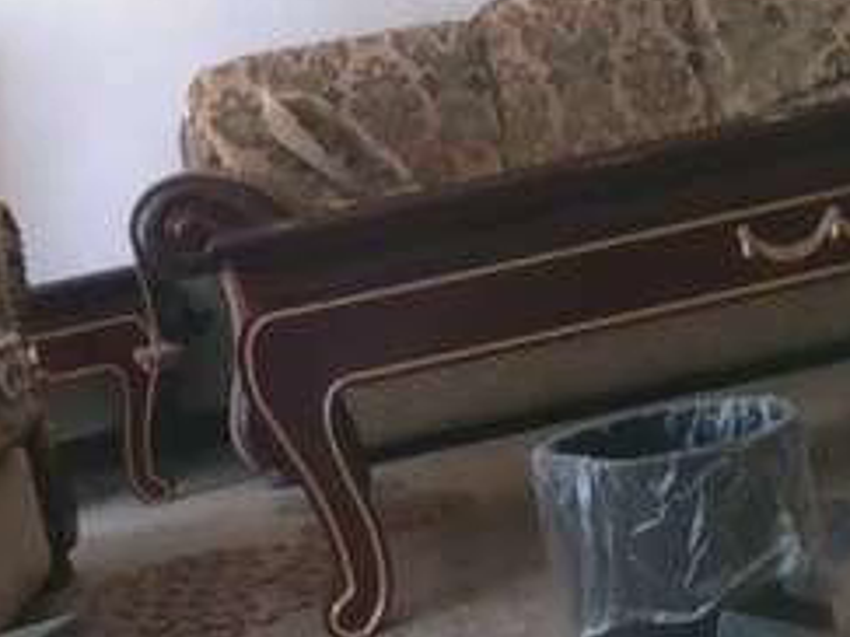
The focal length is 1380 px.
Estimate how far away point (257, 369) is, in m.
1.645
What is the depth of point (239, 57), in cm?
370.3
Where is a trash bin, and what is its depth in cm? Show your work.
Position in the image: (673, 509)
Edge pixels: (574, 604), (817, 550)
Span in pixels = √((817 − 574)² + (604 − 550)²) = 249 px
Real span ≈ 19.5 cm
Distance from the camera = focal length × real span / span in pixels = 1380 × 19.5 / 249 = 108.1 cm
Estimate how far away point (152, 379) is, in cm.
287.5
